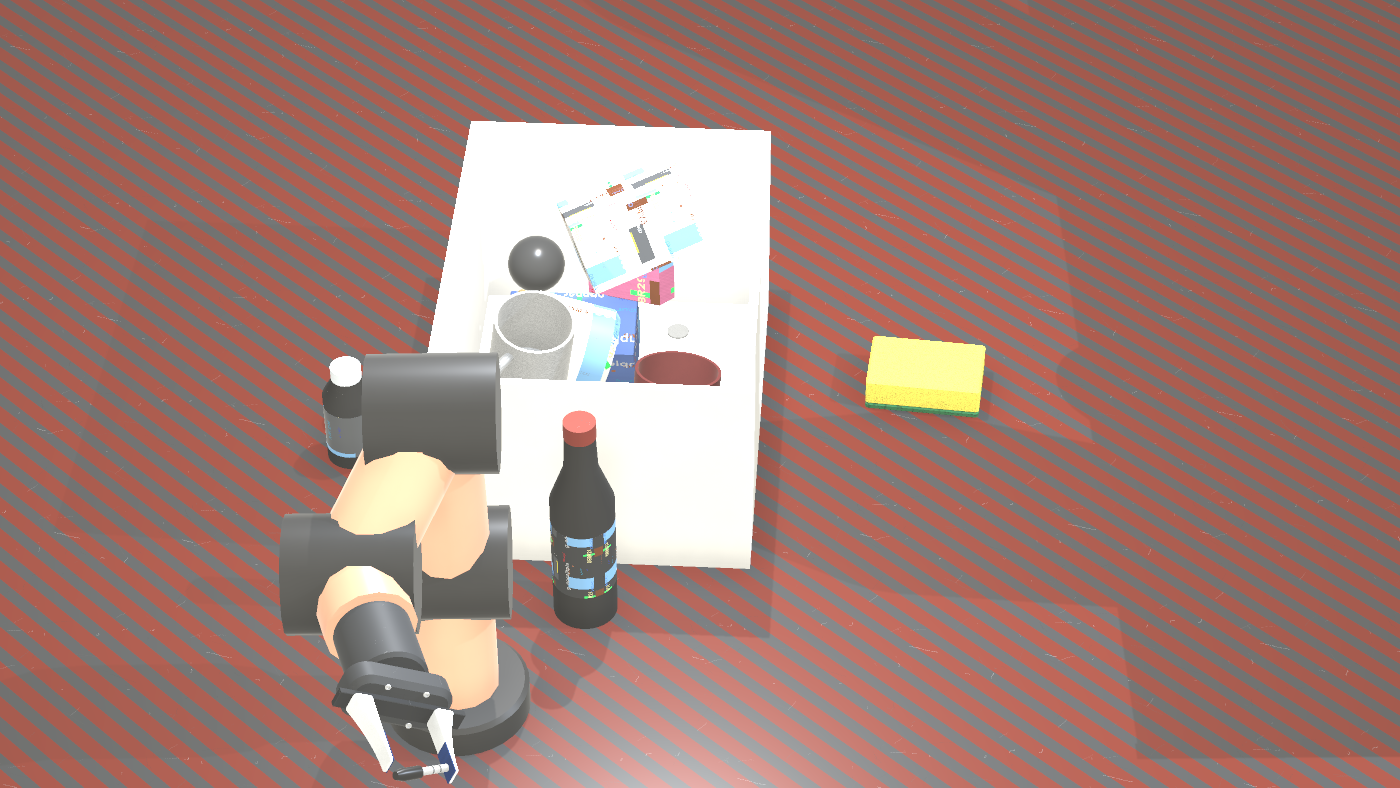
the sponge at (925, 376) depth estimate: 3.29 m
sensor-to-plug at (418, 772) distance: 2.52 m
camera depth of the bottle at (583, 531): 3.00 m
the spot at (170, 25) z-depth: 3.82 m
